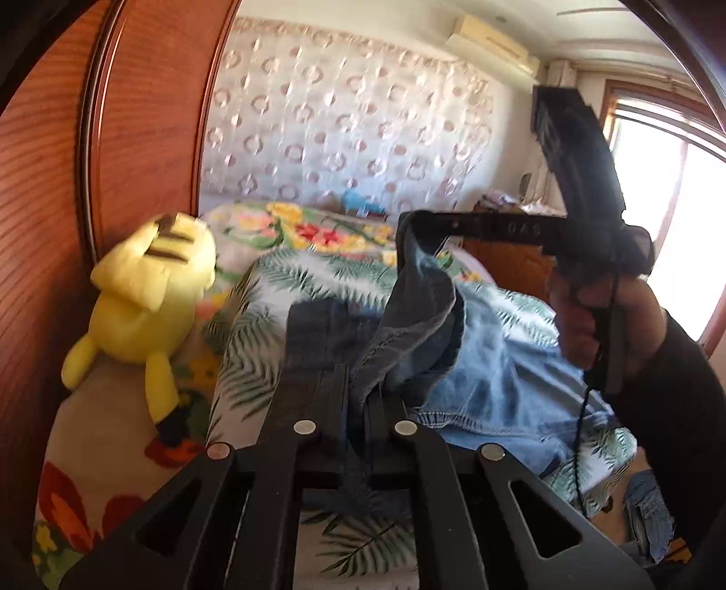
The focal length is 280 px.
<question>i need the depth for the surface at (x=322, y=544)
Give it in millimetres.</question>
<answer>139</answer>
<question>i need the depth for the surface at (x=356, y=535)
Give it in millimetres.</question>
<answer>148</answer>
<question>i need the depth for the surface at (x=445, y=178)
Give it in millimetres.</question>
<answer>1993</answer>
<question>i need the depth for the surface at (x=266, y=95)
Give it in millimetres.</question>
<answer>1460</answer>
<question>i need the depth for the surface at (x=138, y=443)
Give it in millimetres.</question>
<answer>305</answer>
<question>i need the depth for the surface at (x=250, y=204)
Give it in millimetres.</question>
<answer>1224</answer>
